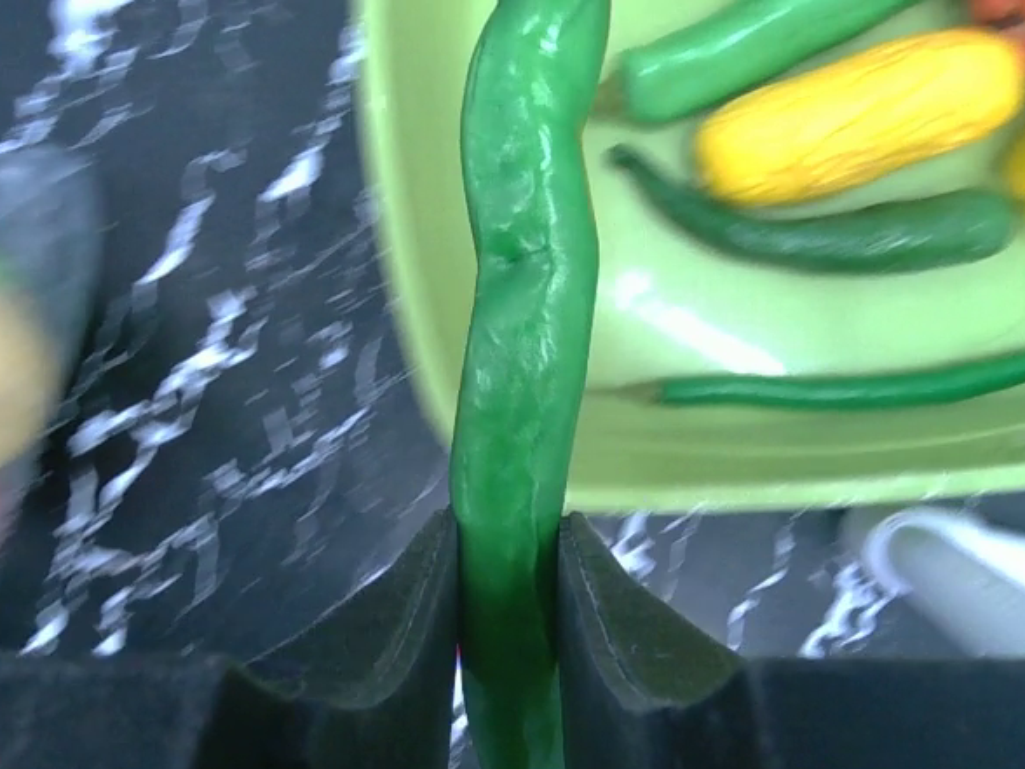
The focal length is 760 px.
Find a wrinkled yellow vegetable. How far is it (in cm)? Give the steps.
Position in the image: (834, 126)
Edges: (841, 62), (882, 175)
Size in the image = sqrt((882 - 841)**2 + (175 - 62)**2) = 120 px
Actual size ~ 4.6 cm
Distance = focal length * actual size / size in the image = 760 * 4.6 / 120 = 29.1 cm
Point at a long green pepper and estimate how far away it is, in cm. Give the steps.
Position in the image: (541, 44)
Edges: (458, 413), (576, 419)
Size in the image = sqrt((576 - 458)**2 + (419 - 413)**2) = 118 px
Actual size ~ 2.0 cm
Distance = focal length * actual size / size in the image = 760 * 2.0 / 118 = 12.9 cm
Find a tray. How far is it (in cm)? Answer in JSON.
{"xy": [699, 313], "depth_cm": 33.2}
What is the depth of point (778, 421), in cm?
32.3
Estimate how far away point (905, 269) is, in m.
0.30
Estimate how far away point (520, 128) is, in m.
0.12
